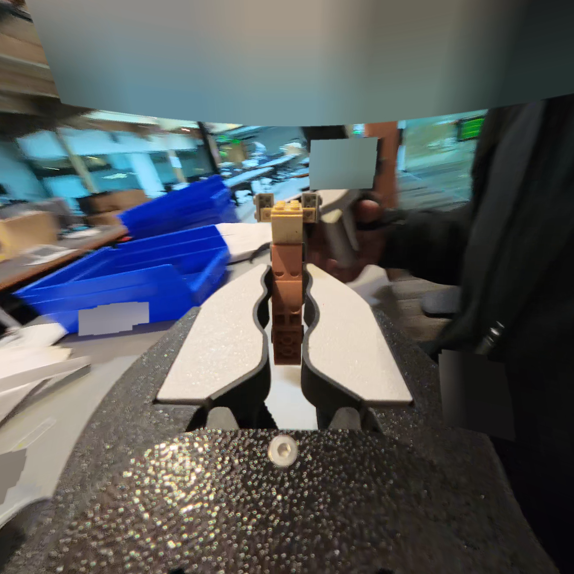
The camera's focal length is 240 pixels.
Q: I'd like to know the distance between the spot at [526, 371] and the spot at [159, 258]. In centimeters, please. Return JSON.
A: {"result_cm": 62.7}
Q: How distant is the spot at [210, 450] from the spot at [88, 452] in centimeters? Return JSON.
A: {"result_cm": 2.8}
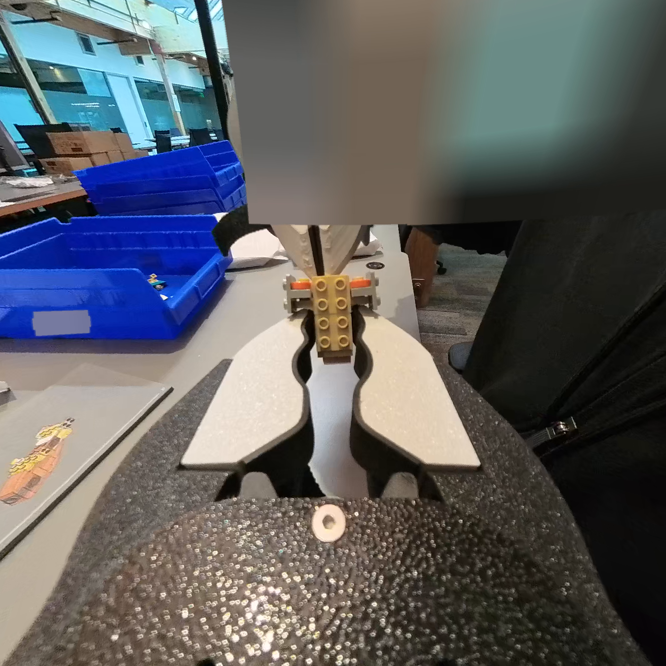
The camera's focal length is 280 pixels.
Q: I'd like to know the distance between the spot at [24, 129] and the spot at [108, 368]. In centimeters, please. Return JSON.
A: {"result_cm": 306.0}
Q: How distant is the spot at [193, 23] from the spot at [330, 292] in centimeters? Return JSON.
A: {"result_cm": 772.8}
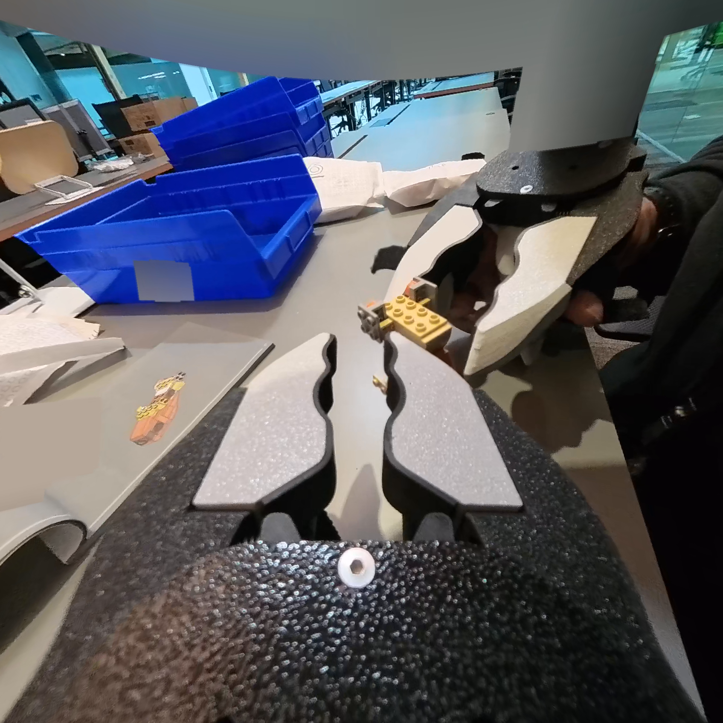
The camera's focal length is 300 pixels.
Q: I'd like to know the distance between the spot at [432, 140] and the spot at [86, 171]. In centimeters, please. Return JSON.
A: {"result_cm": 228.0}
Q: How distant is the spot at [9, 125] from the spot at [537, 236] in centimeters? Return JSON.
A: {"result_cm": 287.5}
